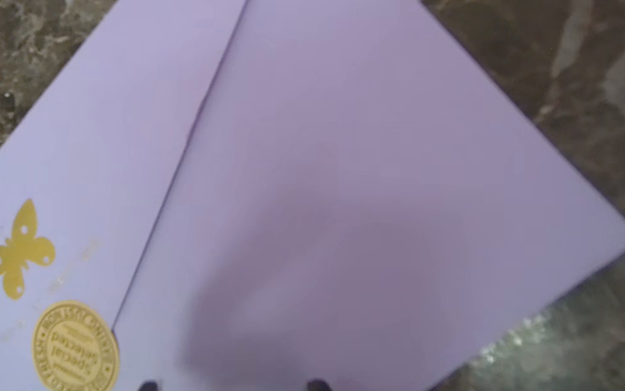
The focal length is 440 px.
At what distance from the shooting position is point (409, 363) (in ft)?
0.35

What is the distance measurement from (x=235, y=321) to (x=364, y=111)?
0.184ft

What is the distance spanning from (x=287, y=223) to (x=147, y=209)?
0.04 m

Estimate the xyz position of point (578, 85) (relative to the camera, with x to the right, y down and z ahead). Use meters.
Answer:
(0.050, -0.020, 0.095)

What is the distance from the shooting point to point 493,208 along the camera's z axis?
0.10 meters

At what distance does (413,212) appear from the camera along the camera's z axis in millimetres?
100

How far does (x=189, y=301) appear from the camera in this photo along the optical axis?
0.353 ft

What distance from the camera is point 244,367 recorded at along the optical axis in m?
0.11

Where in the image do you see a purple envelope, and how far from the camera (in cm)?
(284,146), 10.0 cm

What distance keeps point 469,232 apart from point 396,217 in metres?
0.01

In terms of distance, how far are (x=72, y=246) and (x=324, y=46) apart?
80 millimetres

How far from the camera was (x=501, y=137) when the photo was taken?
3.81 inches

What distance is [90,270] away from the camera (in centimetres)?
10.8

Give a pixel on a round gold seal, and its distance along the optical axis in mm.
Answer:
[77,351], 112 mm

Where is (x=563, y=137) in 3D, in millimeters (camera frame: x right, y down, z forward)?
(48, -11, 97)

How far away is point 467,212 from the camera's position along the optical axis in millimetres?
100
